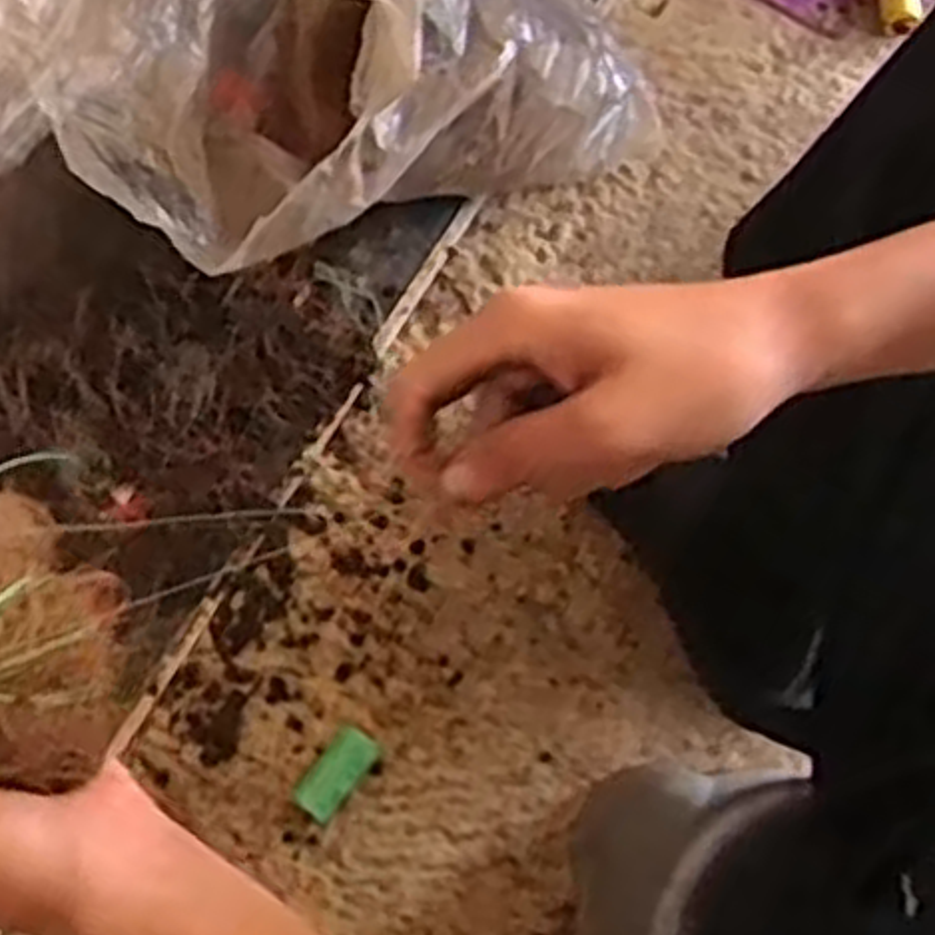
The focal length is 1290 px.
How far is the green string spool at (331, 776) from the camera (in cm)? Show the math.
Edges: (368, 734), (304, 813)
Physical span ≈ 5.6 cm
Span in the image = sqrt((368 - 304)^2 + (813 - 734)^2) = 102 px
Depth = focal length * physical span / span in the image = 1290 * 5.6 / 102 = 70.8 cm
